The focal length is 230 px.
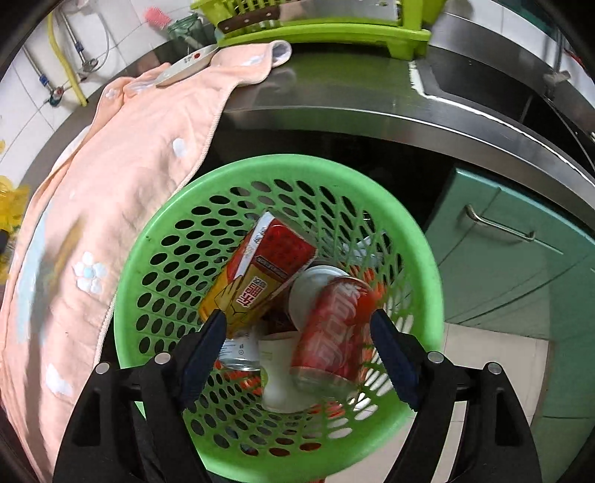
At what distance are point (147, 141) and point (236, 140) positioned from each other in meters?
0.119

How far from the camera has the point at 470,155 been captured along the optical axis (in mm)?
162

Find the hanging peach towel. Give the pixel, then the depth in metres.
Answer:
(112, 193), 0.187 metres

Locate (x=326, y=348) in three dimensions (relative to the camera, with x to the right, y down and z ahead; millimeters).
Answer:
(24, 76, 170)

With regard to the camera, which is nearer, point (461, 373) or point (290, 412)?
point (461, 373)

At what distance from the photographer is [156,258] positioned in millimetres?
211

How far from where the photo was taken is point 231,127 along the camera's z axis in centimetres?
24.3

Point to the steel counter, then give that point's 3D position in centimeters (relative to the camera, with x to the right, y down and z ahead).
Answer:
(372, 100), at (7.7, -15.3, 18.5)

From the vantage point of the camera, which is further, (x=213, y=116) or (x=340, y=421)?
(x=213, y=116)

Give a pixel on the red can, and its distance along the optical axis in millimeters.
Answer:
[331,334], 178 millimeters

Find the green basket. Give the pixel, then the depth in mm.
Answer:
(420, 256), 139 mm

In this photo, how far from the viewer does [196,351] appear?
77mm

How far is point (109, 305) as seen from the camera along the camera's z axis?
17.3cm

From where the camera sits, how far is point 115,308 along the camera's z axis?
0.161 metres

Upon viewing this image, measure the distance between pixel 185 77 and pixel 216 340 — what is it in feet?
1.732

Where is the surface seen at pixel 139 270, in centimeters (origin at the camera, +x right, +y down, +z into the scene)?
(-15.5, 1.7, 18.8)

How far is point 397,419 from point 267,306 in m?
0.165

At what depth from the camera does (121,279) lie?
17.4 cm

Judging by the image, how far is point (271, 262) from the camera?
207 millimetres

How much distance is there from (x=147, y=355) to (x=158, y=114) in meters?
0.325

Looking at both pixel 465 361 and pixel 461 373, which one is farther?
pixel 465 361
